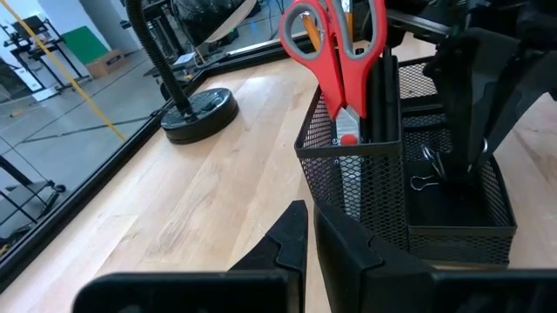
[INFO] range offset the binder clip at (425, 181) behind the organizer at (365, 182): 7.4 cm.
[INFO] camera-to-red-handled scissors at (335, 52) distance: 18.8 cm.
[INFO] d(the red-handled scissors at (335, 52), the binder clip at (425, 181)): 12.6 cm.
[INFO] closer one (the point at (522, 184), the point at (246, 145)): The point at (522, 184).
[INFO] lens-to-point at (16, 183) distance: 238.6 cm.
[INFO] the point at (537, 115) z-depth: 24.7 cm.
